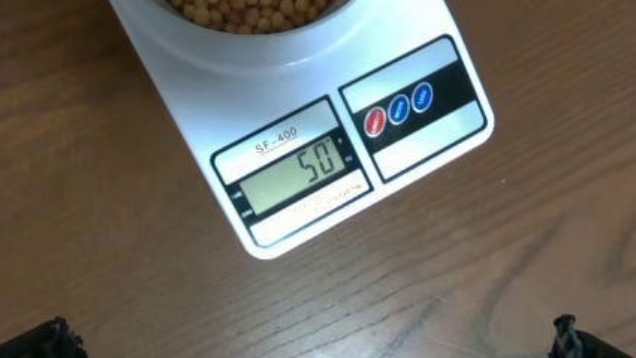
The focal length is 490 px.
viewer distance to the white scale at (x=436, y=81): 257 mm.
the spot at pixel (x=443, y=146) observed depth: 261 mm.
camera range to the spot at pixel (x=585, y=15): 291 mm.
camera depth of the spot at pixel (x=24, y=143): 247 mm.
the spot at pixel (x=470, y=86) depth from viewpoint: 260 mm.
measured depth of the spot at pixel (x=295, y=181): 248 mm.
point-to-point distance the white scale at (x=436, y=81)–the spot at pixel (x=24, y=143): 215 mm.
